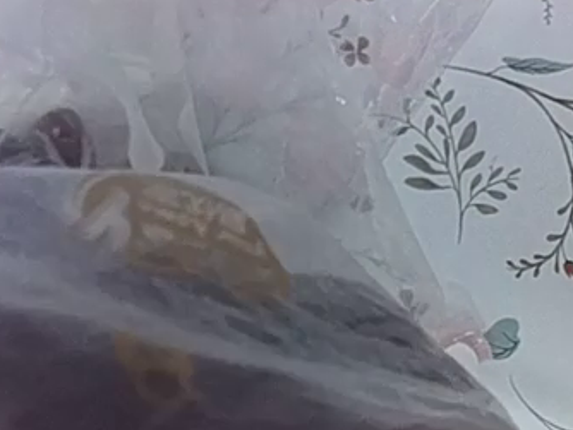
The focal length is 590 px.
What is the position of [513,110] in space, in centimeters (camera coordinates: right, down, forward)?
(8.0, -3.7, 19.2)

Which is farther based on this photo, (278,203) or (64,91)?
(64,91)

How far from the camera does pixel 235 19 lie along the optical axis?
0.211 meters

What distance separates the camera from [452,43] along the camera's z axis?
0.199 m

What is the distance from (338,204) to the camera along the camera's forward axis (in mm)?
198

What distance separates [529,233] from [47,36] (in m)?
0.204

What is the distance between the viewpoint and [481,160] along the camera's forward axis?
192 mm

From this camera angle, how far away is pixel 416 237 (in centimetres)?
19.3

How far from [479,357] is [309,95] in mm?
108

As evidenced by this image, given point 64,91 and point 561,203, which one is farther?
point 64,91

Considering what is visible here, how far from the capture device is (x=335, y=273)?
0.191 meters

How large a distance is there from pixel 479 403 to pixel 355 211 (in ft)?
0.253

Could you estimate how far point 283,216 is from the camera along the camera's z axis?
0.197m

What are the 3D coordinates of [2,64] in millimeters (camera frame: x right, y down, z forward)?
(-124, -66, 229)

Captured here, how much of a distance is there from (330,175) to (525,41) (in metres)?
0.088

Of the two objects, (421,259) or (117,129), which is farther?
(117,129)

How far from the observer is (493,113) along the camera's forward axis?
19.4 centimetres

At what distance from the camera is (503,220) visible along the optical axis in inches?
7.41

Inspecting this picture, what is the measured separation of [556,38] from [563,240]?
74 millimetres

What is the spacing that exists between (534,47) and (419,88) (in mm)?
47

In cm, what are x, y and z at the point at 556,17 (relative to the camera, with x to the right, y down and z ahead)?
(10.1, -7.3, 19.4)
